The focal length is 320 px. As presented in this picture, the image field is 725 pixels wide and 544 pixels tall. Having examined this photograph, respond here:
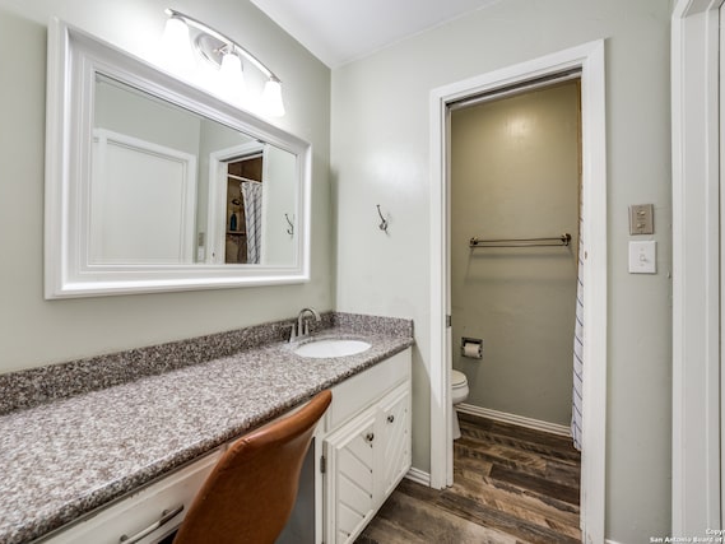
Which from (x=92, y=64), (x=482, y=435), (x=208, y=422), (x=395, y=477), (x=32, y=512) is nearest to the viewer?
(x=32, y=512)

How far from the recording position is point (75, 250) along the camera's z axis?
0.94 metres

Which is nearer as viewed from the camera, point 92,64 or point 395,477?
point 92,64

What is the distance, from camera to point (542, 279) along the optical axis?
7.52 ft

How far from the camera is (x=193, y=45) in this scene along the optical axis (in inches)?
48.6

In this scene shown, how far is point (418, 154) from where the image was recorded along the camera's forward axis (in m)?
1.70

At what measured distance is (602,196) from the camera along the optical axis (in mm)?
1296

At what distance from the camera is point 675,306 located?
1147mm

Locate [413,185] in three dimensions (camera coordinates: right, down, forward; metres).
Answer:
(0.26, -0.45, 1.71)

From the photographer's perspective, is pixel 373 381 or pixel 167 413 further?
pixel 373 381

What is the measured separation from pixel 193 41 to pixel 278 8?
1.76ft

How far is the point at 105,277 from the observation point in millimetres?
1000

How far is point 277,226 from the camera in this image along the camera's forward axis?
5.38ft

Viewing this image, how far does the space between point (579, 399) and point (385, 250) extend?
3.75 feet

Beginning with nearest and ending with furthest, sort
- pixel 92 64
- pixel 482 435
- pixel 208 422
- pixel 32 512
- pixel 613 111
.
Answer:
pixel 32 512, pixel 208 422, pixel 92 64, pixel 613 111, pixel 482 435

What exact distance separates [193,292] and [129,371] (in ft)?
1.12

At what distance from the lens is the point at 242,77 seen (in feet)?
4.60

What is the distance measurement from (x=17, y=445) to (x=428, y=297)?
1.49 m

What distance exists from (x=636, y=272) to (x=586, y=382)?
472 mm

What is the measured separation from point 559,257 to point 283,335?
188 cm

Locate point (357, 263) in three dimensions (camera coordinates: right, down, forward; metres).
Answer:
(-0.03, -0.05, 1.89)

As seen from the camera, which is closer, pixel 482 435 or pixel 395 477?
pixel 395 477

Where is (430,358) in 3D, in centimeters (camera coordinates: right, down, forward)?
(34, 44, 167)
